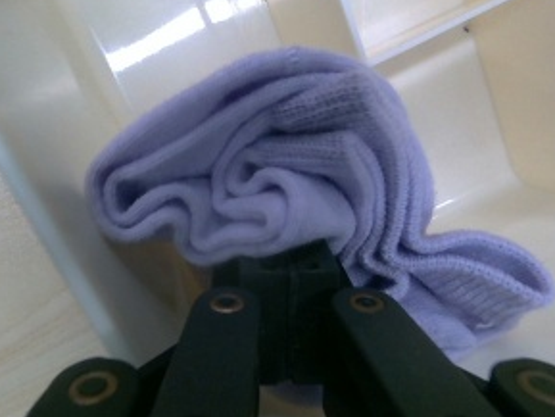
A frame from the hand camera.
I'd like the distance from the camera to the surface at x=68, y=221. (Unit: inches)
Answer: 4.8 in from the camera.
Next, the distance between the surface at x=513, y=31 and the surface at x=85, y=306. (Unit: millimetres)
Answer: roughly 150 mm
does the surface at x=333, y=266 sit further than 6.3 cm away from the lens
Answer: Yes.
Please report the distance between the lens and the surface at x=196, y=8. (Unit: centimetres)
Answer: Its depth is about 11.6 cm.
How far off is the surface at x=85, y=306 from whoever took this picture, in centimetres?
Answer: The surface at x=85, y=306 sits about 12.9 cm away.
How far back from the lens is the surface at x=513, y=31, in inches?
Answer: Roughly 4.7 in from the viewpoint.
